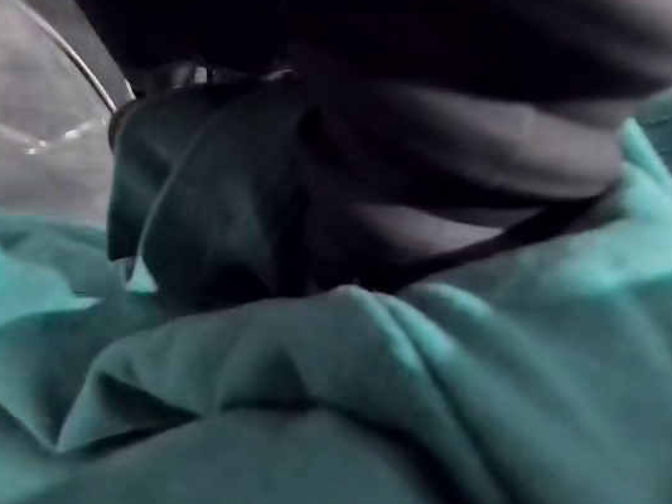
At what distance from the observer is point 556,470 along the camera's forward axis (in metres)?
0.047

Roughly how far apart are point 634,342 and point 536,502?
0.091ft

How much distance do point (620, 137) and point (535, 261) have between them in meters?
0.032

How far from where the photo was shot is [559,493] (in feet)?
0.152

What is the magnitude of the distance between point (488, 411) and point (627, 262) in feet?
0.111

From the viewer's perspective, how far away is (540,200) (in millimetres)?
69

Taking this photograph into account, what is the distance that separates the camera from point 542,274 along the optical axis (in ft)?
0.200

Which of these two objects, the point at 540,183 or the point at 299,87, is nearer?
the point at 540,183

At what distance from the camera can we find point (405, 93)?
2.37 inches

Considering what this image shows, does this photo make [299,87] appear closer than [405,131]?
No

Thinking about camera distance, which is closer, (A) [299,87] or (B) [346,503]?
(B) [346,503]

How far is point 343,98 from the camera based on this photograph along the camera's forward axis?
6.5 cm

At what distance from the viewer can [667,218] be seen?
65mm

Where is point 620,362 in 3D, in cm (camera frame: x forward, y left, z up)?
(5.6, -4.2, -1.6)

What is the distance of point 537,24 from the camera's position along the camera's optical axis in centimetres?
6.6

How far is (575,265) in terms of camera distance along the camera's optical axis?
60 mm

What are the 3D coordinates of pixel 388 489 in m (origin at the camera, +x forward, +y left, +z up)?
(0.052, -0.007, -0.032)

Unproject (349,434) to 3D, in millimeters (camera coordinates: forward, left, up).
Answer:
(57, -2, -27)

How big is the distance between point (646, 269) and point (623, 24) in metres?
0.039

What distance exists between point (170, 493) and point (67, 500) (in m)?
0.019
